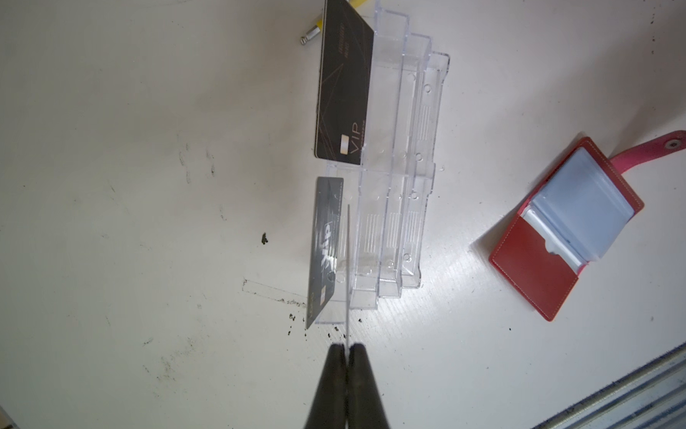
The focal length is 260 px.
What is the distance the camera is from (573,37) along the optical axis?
9.76 inches

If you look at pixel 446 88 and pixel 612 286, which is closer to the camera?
pixel 446 88

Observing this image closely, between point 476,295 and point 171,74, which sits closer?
point 171,74

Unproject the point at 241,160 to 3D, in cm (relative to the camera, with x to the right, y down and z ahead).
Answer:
(-9.8, -5.0, 25.3)

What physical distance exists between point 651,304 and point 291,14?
49.3 centimetres

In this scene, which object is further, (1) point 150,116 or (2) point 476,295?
(2) point 476,295

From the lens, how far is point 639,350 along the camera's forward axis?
0.987 ft

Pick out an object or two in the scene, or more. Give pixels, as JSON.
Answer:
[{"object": "clear tray", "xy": [411, 142]}]

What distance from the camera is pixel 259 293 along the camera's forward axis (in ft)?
0.895

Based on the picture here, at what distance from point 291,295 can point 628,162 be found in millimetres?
372

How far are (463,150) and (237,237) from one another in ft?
0.802

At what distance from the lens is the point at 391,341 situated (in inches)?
11.28

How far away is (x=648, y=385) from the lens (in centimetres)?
30.5

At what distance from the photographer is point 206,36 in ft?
0.775

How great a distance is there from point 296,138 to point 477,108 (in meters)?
0.183

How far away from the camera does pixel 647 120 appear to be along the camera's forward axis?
0.263 meters

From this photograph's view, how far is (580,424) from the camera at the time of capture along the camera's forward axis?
30.8 centimetres

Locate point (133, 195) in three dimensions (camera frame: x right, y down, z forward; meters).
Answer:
(-0.203, -0.017, 0.254)
